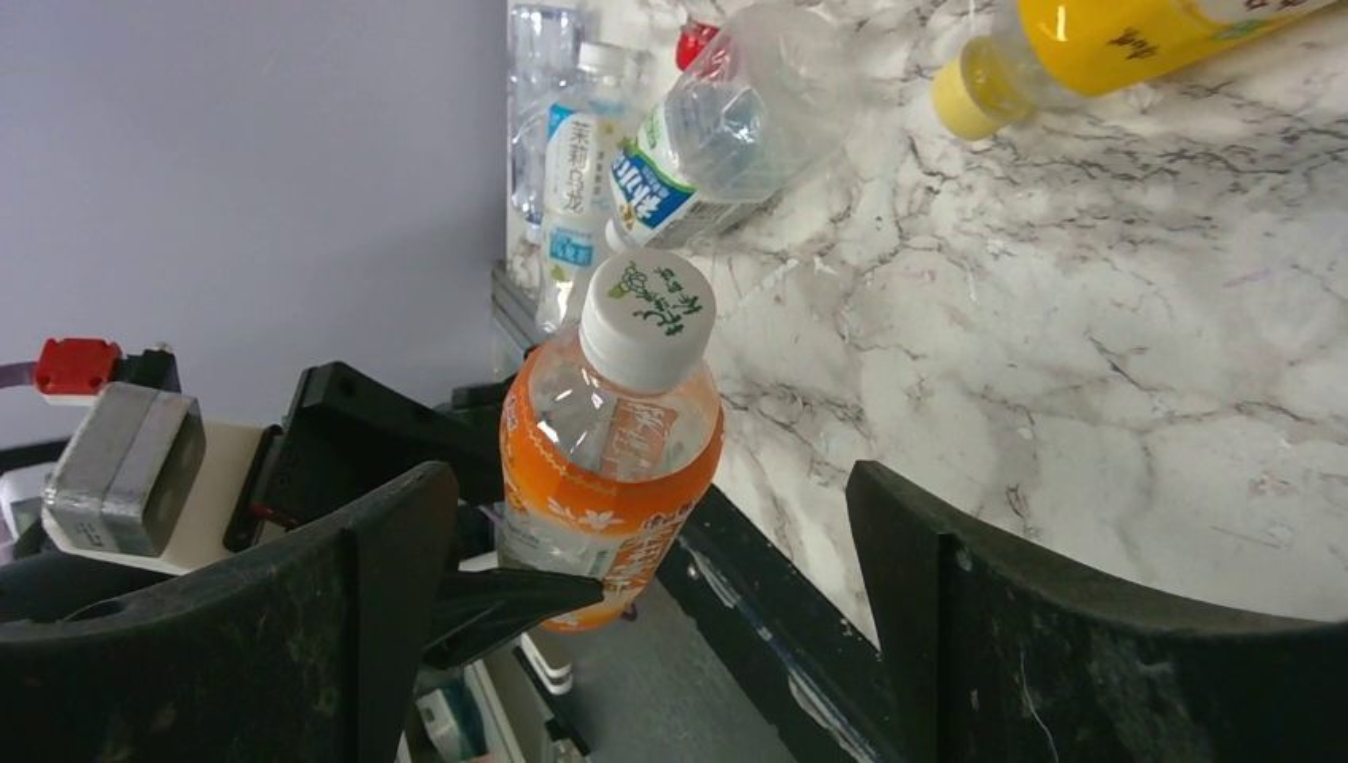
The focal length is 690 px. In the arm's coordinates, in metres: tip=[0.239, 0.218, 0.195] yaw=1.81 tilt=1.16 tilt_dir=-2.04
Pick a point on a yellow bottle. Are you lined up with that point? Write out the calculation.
Yellow bottle: at (1064, 51)
Where the gripper would land, going straight down: (1107, 373)
Gap right in the picture ≈ 0.000 m
Gap up in the picture ≈ 0.099 m
Picture right, in the arm's axes = (cos(yaw), sin(yaw)) = (cos(1.81), sin(1.81)) = (-0.237, 0.972)
Picture up, in the arm's axes = (-sin(yaw), cos(yaw)) = (-0.972, -0.237)
Move = gap right × picture right + gap up × picture up = 0.000 × (-0.237, 0.972) + 0.099 × (-0.972, -0.237) = (-0.096, -0.023) m
New position = tip + move = (0.239, 0.218) + (-0.096, -0.023) = (0.143, 0.195) m
Length of the move = √((-0.096)² + (-0.023)²) = 0.099 m
Lined up (within 0.02 m)? 0.099 ≥ 0.02, so no
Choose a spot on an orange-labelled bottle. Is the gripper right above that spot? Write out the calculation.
Orange-labelled bottle: at (611, 417)
Where the gripper would land, going straight down: (1107, 373)
Gap right in the picture ≈ -0.025 m
Gap up in the picture ≈ 0.005 m, ignoring height (the point only appears below the landing spot because of the viewpoint)
Picture right, in the arm's axes = (cos(yaw), sin(yaw)) = (cos(1.81), sin(1.81)) = (-0.237, 0.972)
Picture up, in the arm's axes = (-sin(yaw), cos(yaw)) = (-0.972, -0.237)
Move = gap right × picture right + gap up × picture up = -0.025 × (-0.237, 0.972) + 0.005 × (-0.972, -0.237) = (0.001, -0.025) m
New position = tip + move = (0.239, 0.218) + (0.001, -0.025) = (0.240, 0.193) m
Length of the move = √(0.001² + (-0.025)²) = 0.025 m
Lined up (within 0.02 m)? 0.025 ≥ 0.02, so no
